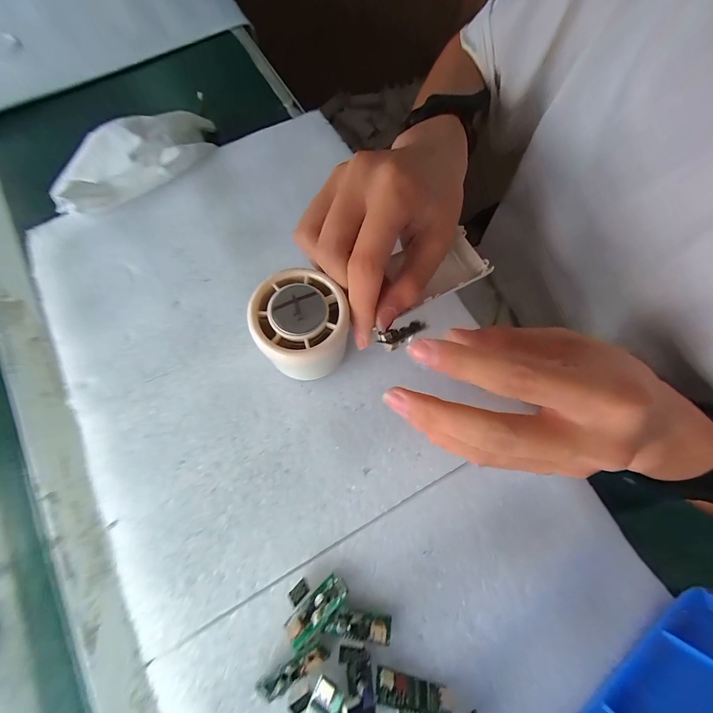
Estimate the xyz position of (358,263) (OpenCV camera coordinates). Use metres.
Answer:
(0.001, -0.047, 0.156)

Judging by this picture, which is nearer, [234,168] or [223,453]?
[223,453]

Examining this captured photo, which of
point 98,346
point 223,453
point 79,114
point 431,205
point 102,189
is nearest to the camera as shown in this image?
point 431,205

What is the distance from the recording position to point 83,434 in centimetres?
20.1

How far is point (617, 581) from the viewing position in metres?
0.181

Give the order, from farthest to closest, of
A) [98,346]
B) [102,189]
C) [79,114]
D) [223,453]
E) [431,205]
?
[79,114], [102,189], [98,346], [223,453], [431,205]

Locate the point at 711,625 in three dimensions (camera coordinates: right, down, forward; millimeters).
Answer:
(187, 142, 161)

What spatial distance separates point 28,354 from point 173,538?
8.08 inches

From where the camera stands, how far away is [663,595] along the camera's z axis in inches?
6.98

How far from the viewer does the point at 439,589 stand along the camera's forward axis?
17.5cm

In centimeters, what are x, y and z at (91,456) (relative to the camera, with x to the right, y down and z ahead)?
(-17.1, 6.5, 19.6)

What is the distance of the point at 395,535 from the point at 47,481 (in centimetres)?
25.2

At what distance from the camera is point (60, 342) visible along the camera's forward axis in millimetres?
219

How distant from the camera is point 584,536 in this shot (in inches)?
7.27

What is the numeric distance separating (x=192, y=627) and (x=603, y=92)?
0.418m

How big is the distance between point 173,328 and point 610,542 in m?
0.317

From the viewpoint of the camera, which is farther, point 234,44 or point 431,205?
point 234,44

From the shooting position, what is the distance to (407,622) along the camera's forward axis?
169 mm

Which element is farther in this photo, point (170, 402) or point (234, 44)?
point (234, 44)

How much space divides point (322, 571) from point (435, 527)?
7.1 centimetres

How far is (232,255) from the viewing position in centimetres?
23.9

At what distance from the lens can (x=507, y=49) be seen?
0.806 feet

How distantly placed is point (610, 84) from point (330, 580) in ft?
1.175
